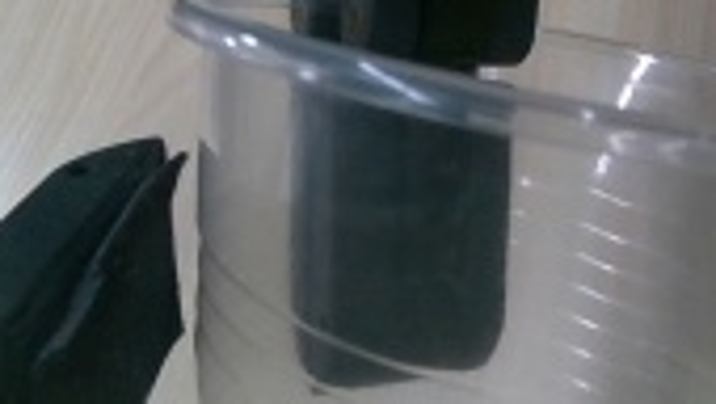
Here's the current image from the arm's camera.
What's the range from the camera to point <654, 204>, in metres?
Estimated at 0.067 metres.
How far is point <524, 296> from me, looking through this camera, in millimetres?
Depth: 85 millimetres.
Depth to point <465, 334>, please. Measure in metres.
0.087 metres or so.
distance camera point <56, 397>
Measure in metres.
Roughly 0.071 metres from the viewpoint.
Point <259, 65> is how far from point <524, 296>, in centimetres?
Just about 3.3 centimetres.
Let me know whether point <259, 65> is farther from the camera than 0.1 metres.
no
